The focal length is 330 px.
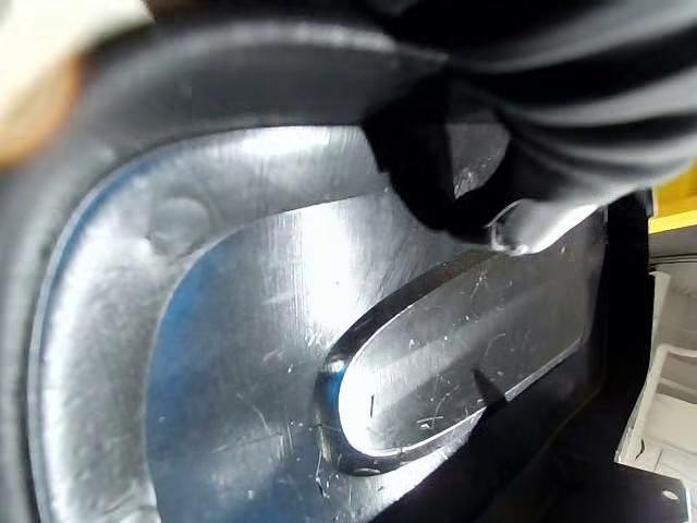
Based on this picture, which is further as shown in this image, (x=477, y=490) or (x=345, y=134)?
(x=477, y=490)

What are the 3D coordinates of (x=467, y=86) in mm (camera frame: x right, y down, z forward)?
(23, -39, 69)

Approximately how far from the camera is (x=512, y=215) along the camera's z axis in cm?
7.7

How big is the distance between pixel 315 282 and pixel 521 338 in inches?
4.60

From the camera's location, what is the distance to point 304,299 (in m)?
0.08

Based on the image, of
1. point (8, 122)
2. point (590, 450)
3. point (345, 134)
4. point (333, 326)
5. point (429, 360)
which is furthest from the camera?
point (590, 450)

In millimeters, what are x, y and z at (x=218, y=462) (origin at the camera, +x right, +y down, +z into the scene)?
(-26, 36, 61)

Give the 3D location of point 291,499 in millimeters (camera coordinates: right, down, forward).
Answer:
(-17, 57, 82)

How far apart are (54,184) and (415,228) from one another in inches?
3.01

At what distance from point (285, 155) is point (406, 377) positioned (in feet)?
0.26

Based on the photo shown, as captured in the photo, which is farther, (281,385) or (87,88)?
(281,385)

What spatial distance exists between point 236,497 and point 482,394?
0.11m

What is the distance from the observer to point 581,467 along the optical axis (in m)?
0.18

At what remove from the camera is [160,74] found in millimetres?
49

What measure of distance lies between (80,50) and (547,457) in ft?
0.75

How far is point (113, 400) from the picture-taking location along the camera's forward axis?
1.97 inches

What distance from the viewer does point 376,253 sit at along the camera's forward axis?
0.09m

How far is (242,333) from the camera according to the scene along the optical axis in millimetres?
66

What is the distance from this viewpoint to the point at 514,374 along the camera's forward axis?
0.533 feet

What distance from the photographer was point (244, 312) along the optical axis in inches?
2.58

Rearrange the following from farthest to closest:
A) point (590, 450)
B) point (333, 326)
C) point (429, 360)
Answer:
point (590, 450) → point (429, 360) → point (333, 326)

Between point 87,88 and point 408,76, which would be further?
point 408,76

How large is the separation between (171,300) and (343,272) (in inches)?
1.62
